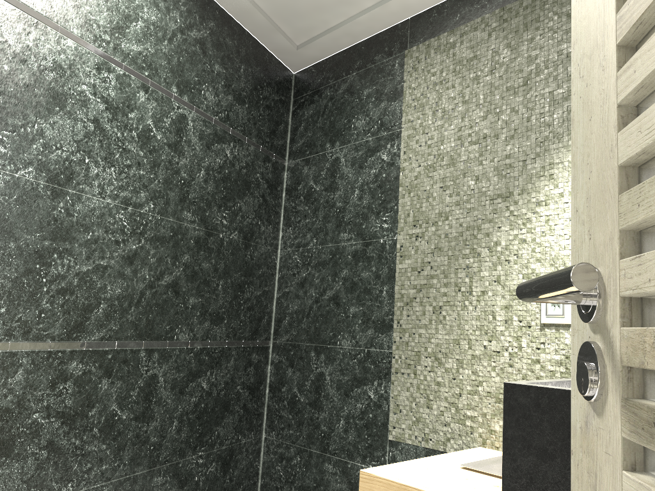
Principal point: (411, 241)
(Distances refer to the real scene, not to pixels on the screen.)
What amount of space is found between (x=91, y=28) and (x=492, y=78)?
162cm

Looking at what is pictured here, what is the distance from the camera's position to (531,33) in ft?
7.77

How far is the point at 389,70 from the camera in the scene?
2985 millimetres

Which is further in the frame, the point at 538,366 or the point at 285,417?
the point at 285,417

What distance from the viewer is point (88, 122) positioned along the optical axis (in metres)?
2.13

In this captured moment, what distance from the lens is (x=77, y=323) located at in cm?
208

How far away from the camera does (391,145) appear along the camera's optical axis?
2882 mm

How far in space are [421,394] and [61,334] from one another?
1.44 meters

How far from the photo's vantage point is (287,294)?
10.9 feet

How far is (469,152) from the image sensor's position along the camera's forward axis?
251 centimetres

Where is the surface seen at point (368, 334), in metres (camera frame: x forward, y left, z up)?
(2.79, 0.21, -0.47)

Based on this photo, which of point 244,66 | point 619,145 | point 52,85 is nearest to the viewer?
point 619,145

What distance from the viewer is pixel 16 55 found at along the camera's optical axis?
1.86 metres

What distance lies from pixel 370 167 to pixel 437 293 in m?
0.84

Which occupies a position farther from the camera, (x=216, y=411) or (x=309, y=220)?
(x=309, y=220)

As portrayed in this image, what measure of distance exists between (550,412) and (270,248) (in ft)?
7.70

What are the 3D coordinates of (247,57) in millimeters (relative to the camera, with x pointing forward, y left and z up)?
(3145, 919, 1036)

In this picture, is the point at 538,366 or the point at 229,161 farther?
the point at 229,161

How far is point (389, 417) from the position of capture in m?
2.61

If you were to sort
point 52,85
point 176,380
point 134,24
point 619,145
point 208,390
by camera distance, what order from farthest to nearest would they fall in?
1. point 208,390
2. point 176,380
3. point 134,24
4. point 52,85
5. point 619,145

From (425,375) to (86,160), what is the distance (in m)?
1.62

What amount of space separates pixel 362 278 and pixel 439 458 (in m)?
1.11

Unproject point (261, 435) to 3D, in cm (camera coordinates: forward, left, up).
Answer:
(327, 88, -114)
